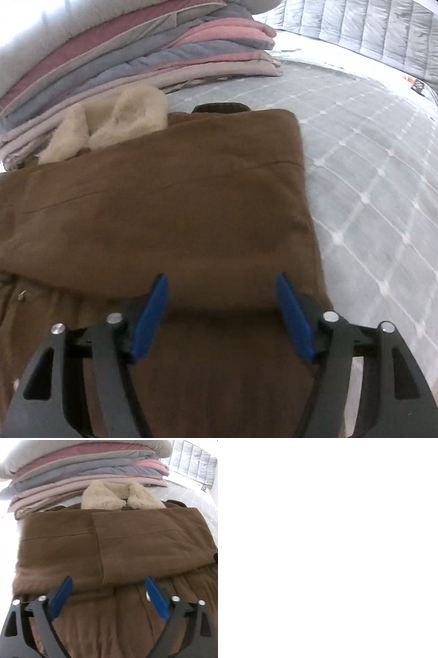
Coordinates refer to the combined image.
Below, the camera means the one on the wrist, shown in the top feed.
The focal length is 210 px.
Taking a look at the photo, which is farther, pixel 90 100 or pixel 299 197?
pixel 90 100

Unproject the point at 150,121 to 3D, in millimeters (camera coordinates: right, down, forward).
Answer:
(-95, -134, 254)

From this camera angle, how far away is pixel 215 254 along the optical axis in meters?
0.144

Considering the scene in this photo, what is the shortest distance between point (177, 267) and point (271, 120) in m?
0.184

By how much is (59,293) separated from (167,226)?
130 millimetres

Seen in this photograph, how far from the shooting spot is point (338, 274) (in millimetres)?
160

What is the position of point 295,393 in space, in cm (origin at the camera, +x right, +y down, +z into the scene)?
(4.6, 10.7, 8.7)

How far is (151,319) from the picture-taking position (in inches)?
3.26

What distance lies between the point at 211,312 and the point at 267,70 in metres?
0.539

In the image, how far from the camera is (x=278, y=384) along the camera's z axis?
9.3cm

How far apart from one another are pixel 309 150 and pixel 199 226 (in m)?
0.188

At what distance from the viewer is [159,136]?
0.223m

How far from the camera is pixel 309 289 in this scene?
0.399 feet

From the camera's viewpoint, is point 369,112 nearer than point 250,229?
No

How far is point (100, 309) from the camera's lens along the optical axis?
13.6 cm

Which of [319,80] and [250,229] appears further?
[319,80]

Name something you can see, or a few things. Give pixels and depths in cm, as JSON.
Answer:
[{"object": "bed", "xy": [390, 175], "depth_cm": 21.2}]

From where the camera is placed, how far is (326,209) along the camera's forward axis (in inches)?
7.71
